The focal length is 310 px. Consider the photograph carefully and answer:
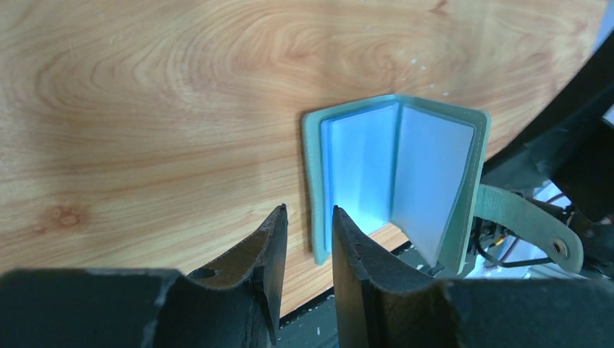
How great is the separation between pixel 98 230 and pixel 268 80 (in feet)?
0.334

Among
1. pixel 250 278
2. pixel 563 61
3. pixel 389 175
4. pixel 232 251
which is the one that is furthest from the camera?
pixel 563 61

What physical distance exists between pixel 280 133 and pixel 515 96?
0.337 metres

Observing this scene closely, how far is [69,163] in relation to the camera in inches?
4.56

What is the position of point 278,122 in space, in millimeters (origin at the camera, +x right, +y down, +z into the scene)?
(-19, -29, 170)

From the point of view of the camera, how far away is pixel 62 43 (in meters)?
0.105

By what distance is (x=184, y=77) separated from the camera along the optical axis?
13.3 cm

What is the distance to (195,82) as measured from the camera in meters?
0.136

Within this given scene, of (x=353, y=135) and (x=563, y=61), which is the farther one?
(x=563, y=61)

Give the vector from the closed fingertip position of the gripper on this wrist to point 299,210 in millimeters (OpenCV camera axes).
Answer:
(-7, 4, 50)

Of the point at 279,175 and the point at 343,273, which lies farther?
the point at 279,175

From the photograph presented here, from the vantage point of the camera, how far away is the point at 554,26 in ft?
1.277

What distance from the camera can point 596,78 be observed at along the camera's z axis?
161 millimetres

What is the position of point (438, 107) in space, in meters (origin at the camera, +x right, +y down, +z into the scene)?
(0.074, -0.041, 0.183)

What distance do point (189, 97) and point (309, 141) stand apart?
0.070 metres

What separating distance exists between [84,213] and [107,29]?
71 millimetres

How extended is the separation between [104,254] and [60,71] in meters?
0.075

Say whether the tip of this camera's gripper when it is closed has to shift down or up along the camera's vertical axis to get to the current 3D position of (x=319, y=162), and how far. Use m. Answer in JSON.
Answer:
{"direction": "up", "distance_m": 0.026}

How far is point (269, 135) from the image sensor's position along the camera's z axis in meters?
0.168

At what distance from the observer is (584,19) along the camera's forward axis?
45.5cm

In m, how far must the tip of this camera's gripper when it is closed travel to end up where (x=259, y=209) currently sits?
0.041

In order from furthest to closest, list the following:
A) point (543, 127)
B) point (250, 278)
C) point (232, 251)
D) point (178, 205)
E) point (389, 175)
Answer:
point (389, 175) > point (543, 127) > point (178, 205) > point (232, 251) > point (250, 278)

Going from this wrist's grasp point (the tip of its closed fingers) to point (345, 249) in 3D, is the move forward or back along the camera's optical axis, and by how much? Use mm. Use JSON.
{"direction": "back", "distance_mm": 54}

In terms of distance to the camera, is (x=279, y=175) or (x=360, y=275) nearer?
(x=360, y=275)

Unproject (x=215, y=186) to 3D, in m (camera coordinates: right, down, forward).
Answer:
(-0.049, 0.005, 0.157)

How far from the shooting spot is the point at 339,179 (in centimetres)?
20.2

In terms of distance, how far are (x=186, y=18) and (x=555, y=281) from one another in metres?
0.143
